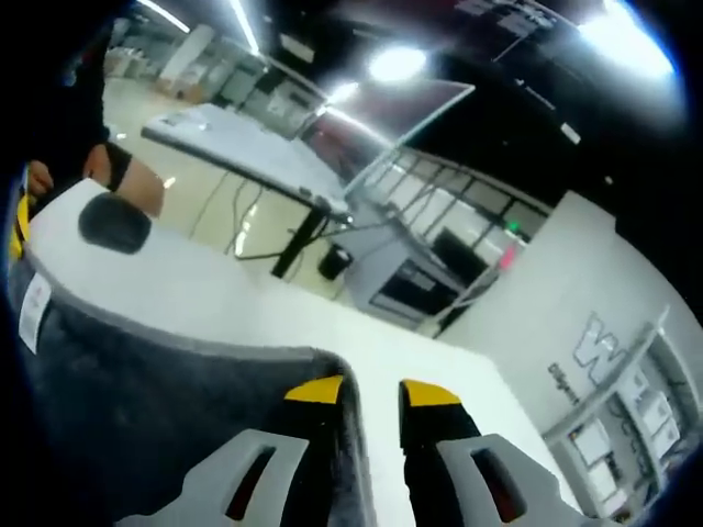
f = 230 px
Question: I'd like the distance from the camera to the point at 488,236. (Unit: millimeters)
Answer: 3162 mm

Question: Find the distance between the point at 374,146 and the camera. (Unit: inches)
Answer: 10.1 in

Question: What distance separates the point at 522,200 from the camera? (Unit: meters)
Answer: 2.869 m

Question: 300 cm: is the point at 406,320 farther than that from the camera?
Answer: No

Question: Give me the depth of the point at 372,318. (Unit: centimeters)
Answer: 40.8 cm

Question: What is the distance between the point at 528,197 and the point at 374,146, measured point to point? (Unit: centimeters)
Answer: 363.1 cm

